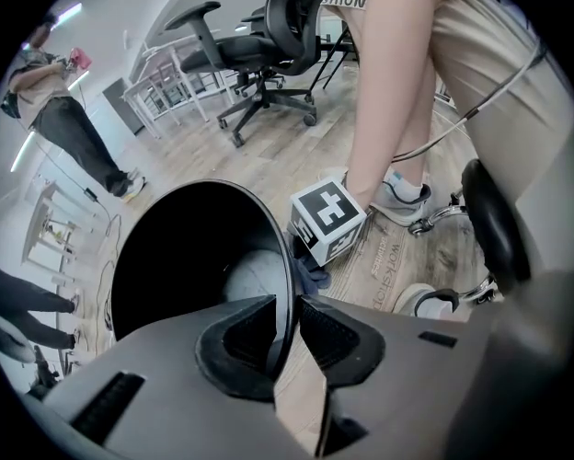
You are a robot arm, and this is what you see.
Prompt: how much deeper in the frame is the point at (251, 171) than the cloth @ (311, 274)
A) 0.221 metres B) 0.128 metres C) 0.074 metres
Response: A)

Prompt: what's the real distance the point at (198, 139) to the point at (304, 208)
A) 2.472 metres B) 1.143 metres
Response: B)

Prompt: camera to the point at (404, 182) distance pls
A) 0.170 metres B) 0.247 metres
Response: B)

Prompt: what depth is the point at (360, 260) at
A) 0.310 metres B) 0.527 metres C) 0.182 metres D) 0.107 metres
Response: A)

